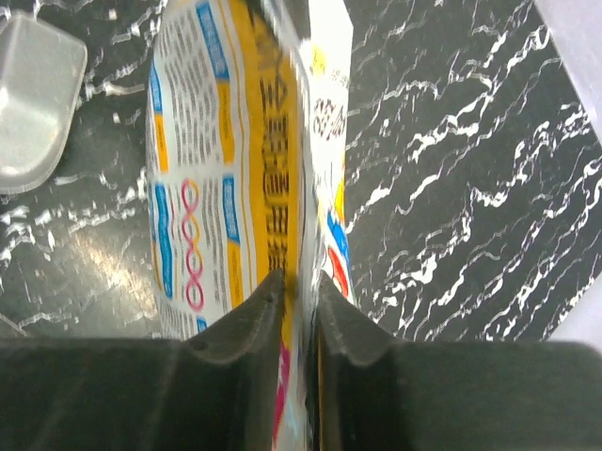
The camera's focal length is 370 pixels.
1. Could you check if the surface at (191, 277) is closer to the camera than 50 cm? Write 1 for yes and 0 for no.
1
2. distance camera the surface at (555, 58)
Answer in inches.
20.3 in
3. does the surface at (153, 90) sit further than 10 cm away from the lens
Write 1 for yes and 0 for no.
1
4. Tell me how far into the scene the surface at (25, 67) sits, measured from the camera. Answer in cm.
29.4 cm
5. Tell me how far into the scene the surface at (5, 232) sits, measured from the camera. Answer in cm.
32.1 cm
